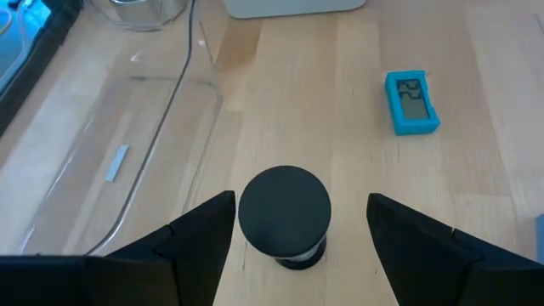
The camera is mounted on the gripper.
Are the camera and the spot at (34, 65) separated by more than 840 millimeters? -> No
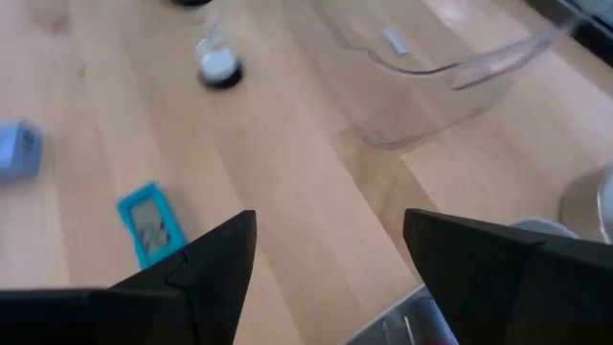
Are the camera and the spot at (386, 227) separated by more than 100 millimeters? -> Yes
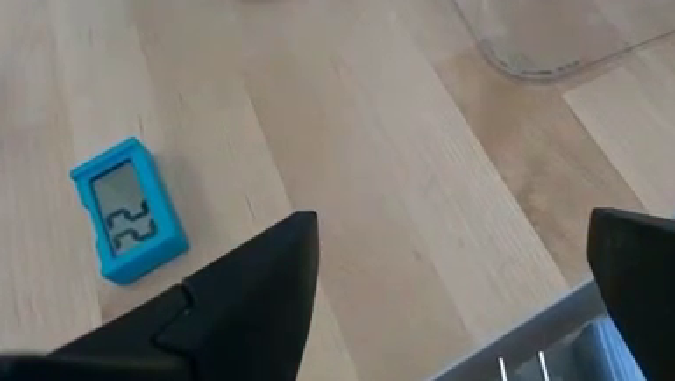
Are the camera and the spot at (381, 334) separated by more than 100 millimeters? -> Yes
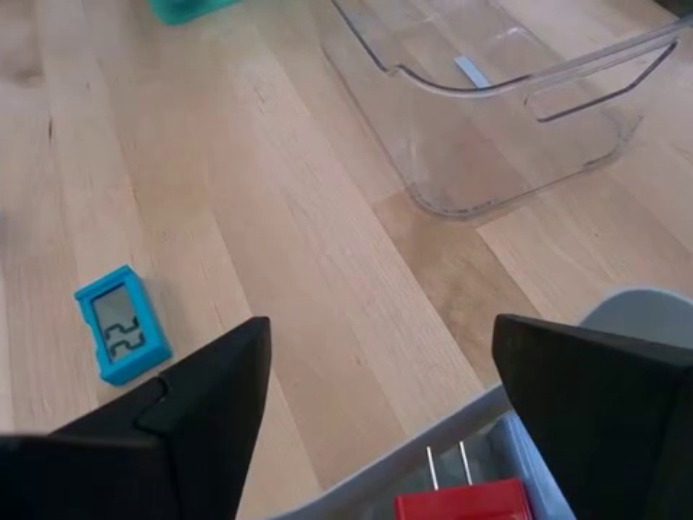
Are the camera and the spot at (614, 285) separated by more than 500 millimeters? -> No
